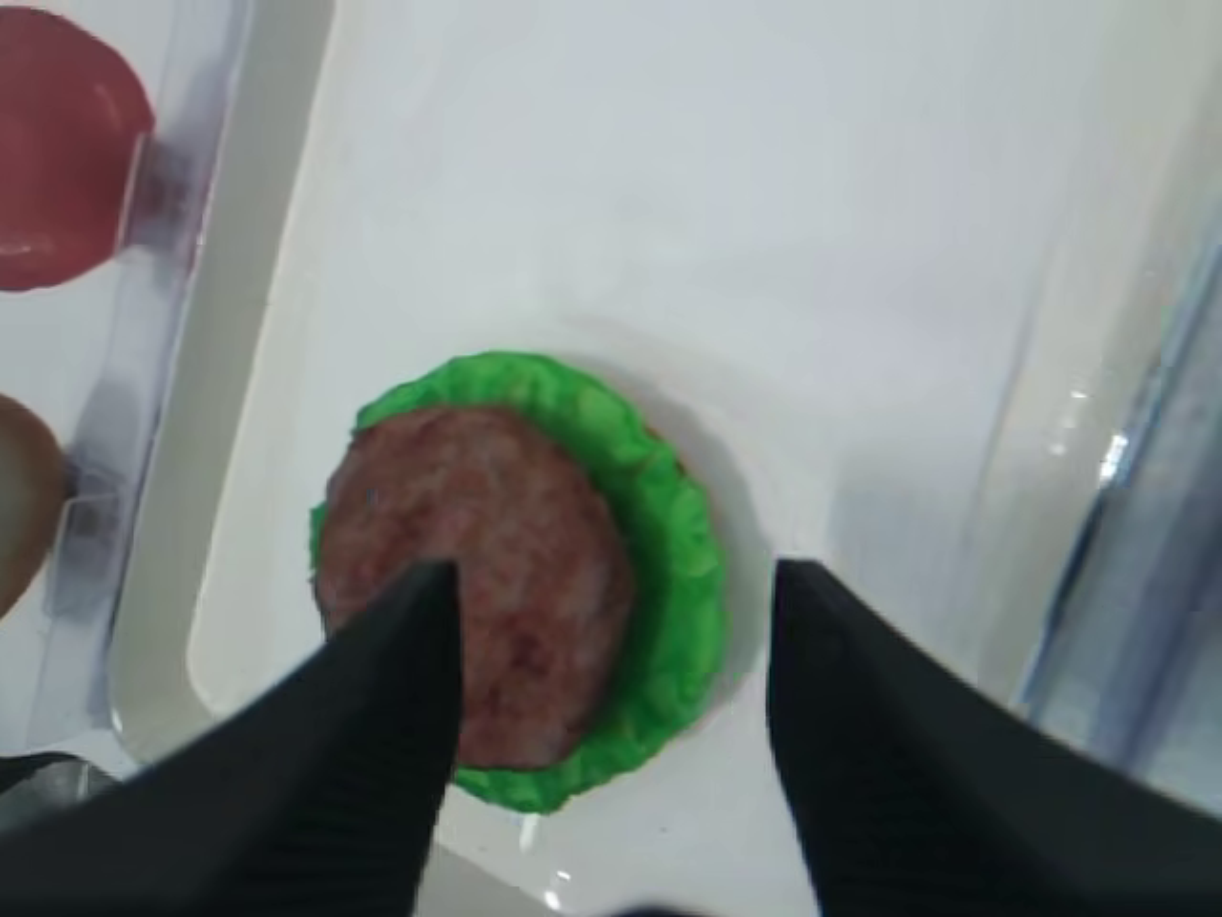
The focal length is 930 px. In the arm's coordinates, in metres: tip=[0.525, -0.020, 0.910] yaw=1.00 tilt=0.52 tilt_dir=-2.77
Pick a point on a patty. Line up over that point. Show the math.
Patty: at (468, 486)
Going straight down, the gripper lands at: (817, 493)
Error right in the image ≈ -0.071 m
Error up in the image ≈ 0.004 m
Image right, in the arm's axes = (cos(yaw), sin(yaw)) = (cos(1.00), sin(1.00)) = (0.540, 0.841)
Image up, in the arm's axes = (-sin(yaw), cos(yaw)) = (-0.841, 0.540)
Move = error right × image right + error up × image up = -0.071 × (0.540, 0.841) + 0.004 × (-0.841, 0.540) = (-0.042, -0.058) m
Goal = tip + move = (0.525, -0.020) + (-0.042, -0.058) = (0.483, -0.078) m
Length of the move = √((-0.042)² + (-0.058)²) = 0.072 m
Lined up before moving (within 0.02 m)? 0.072 ≥ 0.02, so no
